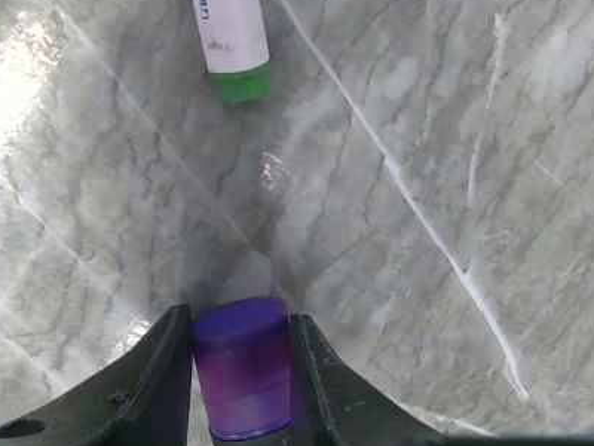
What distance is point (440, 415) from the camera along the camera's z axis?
185 mm

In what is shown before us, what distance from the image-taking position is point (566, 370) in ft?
0.620

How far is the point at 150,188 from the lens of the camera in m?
0.135

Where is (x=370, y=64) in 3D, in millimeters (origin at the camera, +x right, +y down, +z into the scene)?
(17, -36, 136)

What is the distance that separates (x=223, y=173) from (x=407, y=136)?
46 mm

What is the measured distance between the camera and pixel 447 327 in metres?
0.171

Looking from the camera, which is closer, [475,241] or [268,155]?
[268,155]

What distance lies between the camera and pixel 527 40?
0.142m

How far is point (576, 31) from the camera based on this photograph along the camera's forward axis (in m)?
0.144

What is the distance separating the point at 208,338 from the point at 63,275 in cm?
4.0

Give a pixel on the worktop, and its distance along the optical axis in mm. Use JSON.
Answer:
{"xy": [493, 133], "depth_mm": 150}

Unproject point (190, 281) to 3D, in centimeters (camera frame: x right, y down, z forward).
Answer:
(-2.7, 1.5, 14.7)

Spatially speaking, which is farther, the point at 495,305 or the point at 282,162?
the point at 495,305

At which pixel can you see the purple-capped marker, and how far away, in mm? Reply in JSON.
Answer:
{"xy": [253, 415], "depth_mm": 134}

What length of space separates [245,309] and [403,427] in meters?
0.070

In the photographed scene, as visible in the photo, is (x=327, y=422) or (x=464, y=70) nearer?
(x=327, y=422)

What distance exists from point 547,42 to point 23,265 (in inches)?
5.37

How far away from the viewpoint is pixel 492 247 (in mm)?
163

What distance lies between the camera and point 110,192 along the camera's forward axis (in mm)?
134
